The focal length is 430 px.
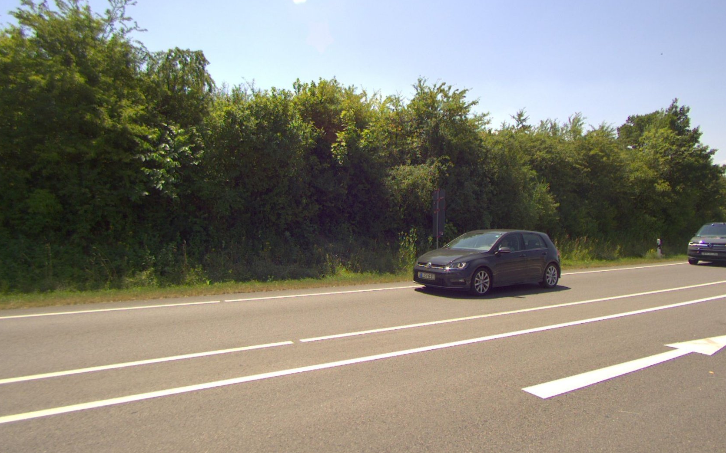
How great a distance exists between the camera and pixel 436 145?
19.3m

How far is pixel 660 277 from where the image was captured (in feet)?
41.7

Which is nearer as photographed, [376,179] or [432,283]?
[432,283]

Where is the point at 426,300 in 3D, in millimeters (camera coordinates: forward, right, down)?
(8490, 1247, 1404)

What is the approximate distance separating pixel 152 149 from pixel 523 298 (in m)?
10.4

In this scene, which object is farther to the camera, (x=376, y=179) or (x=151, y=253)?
(x=376, y=179)

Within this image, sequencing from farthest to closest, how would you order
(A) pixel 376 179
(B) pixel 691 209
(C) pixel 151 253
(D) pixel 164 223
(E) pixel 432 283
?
(B) pixel 691 209, (A) pixel 376 179, (D) pixel 164 223, (C) pixel 151 253, (E) pixel 432 283

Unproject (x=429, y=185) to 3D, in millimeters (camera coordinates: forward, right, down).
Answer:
(17735, 2747, -1637)

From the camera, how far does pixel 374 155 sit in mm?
16027

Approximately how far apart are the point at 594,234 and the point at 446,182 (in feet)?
40.7

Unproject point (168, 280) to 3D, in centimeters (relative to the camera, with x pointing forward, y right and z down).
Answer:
(1057, -487, 130)

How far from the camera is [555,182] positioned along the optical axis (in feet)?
79.8

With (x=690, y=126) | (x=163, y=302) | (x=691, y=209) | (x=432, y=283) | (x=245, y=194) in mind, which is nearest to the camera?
(x=163, y=302)

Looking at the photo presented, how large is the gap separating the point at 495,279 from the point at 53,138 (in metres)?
12.2

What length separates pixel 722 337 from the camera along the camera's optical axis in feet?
19.8

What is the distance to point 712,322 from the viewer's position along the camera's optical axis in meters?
7.00

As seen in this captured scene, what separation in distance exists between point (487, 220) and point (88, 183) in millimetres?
16154

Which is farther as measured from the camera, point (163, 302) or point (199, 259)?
point (199, 259)

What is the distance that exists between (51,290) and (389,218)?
38.2 ft

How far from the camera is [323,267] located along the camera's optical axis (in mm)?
12776

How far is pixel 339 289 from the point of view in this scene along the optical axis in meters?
9.39

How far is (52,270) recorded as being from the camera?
32.9 ft

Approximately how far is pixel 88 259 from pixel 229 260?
3504 millimetres
